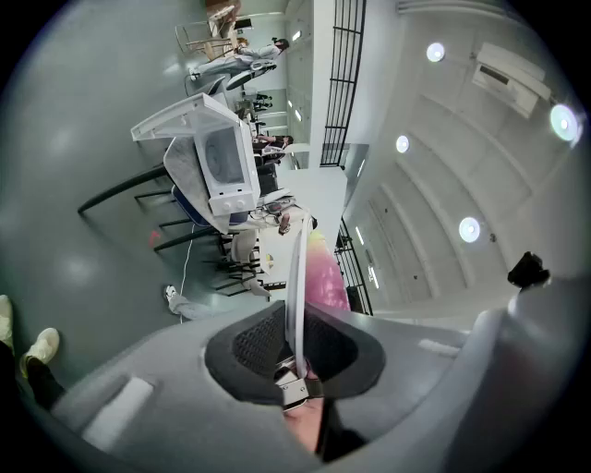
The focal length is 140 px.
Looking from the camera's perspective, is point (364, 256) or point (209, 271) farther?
point (364, 256)

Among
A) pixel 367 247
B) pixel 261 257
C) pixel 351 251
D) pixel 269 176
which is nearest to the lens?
pixel 261 257

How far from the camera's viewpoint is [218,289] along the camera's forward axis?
5.923 ft

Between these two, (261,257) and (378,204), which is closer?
(261,257)

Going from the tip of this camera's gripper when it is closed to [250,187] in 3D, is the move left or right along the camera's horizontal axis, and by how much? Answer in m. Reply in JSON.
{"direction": "left", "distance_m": 0.225}

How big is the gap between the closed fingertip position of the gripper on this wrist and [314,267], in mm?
30

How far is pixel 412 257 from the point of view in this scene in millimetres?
3953

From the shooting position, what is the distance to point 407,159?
3.507 meters

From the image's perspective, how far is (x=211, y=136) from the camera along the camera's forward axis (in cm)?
53.1

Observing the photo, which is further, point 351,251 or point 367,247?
point 367,247

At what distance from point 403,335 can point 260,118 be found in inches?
252.52

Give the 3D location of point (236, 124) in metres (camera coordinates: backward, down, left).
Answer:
(-0.484, -0.480, 0.245)

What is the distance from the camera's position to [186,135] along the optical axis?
0.438m

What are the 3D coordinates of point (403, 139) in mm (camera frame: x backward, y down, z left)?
(-2826, -2646, -3025)

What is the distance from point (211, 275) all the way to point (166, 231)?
3.117 feet

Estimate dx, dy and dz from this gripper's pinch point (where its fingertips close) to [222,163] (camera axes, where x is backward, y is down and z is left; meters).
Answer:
(-0.526, -0.431, 0.382)

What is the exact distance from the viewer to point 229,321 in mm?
70

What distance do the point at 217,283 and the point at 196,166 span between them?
71.55 inches

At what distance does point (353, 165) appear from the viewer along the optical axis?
15.874 feet

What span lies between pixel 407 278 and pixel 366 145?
5004 mm

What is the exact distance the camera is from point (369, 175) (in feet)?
15.587

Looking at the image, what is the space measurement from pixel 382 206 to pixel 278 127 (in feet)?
17.032

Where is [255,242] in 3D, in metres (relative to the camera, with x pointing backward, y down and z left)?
(-1.661, 0.088, 0.468)

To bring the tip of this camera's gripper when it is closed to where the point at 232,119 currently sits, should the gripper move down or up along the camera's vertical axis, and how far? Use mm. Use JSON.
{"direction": "up", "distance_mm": 484}

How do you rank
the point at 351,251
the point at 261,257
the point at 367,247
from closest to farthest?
1. the point at 261,257
2. the point at 351,251
3. the point at 367,247

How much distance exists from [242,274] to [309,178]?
3.482 metres

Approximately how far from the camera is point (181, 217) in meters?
1.224
